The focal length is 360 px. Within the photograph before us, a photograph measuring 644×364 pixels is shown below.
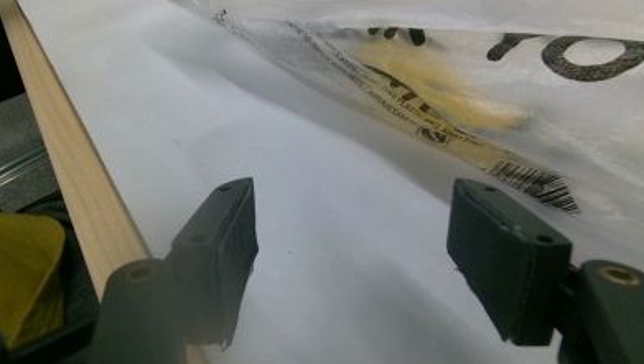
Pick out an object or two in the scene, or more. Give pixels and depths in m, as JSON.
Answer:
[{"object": "barcode strip", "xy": [531, 182], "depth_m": 0.147}]

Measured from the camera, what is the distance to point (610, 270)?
0.066m

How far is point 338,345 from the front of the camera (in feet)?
0.407

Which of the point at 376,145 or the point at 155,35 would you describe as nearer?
the point at 376,145

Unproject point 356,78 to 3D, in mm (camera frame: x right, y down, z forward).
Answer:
(17, -51, 177)

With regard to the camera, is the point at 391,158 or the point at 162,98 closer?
the point at 391,158

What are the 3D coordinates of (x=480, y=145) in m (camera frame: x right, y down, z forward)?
(0.066, -0.015, 0.150)

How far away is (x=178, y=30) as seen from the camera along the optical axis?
0.273 meters

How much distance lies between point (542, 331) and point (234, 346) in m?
0.098

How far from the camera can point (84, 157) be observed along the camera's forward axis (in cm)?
20.0

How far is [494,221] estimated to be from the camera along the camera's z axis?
0.261ft

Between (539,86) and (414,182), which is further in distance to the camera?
(414,182)

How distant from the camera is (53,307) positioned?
0.830 ft

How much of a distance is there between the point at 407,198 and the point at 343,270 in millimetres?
44

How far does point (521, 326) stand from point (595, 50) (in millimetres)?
97

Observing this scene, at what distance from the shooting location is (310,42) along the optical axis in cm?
18.2

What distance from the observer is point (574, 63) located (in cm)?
11.8

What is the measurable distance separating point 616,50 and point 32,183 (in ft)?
5.327
